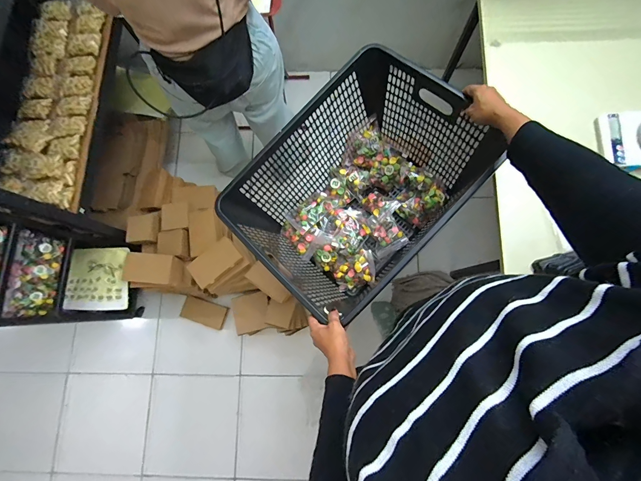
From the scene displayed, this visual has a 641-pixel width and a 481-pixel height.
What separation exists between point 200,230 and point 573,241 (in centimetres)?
115.2

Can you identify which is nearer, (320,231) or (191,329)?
(320,231)

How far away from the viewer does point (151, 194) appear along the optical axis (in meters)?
1.308

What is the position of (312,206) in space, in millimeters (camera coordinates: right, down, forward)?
(-21, -103, 910)

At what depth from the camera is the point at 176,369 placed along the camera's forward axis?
1.338 m

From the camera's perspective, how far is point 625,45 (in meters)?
0.733

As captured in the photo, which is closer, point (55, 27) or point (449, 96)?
point (449, 96)

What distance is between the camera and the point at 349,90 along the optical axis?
76.3 cm

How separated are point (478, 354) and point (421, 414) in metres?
0.065

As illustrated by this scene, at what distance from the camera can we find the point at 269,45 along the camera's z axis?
31.76 inches

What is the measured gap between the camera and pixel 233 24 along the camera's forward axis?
67.2 cm

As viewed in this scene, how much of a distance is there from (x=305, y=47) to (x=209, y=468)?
189.2 cm

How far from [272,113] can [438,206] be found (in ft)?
2.008

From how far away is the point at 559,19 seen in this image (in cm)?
77.9

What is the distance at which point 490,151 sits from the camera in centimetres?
68.2

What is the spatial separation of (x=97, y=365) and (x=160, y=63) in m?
1.318

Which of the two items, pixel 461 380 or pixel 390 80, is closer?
pixel 461 380

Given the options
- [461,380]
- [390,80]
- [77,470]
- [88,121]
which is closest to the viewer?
[461,380]

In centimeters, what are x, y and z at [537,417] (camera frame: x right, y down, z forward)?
(12.9, 10.5, 17.6)

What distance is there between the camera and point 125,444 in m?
1.263

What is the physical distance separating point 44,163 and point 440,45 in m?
1.562

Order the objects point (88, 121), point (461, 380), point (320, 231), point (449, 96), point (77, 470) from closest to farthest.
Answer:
point (461, 380) < point (449, 96) < point (320, 231) < point (88, 121) < point (77, 470)

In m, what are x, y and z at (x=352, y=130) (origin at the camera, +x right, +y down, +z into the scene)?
(0.094, -0.318, 0.874)
